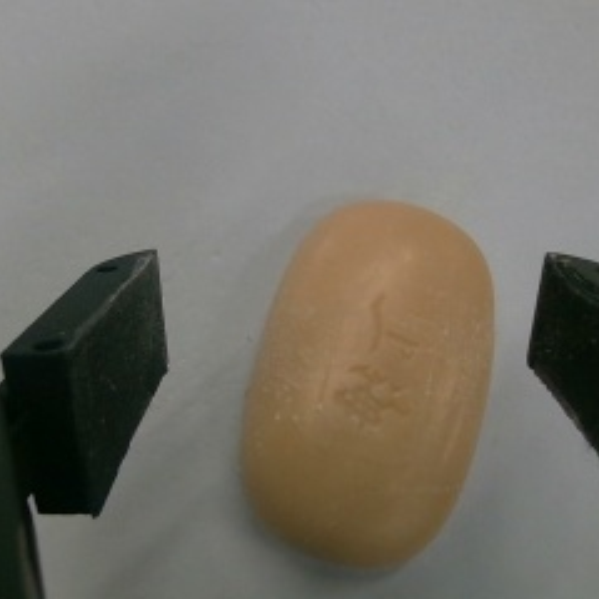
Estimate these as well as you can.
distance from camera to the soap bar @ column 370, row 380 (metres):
0.126
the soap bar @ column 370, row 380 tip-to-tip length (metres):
0.091
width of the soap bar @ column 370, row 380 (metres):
0.058
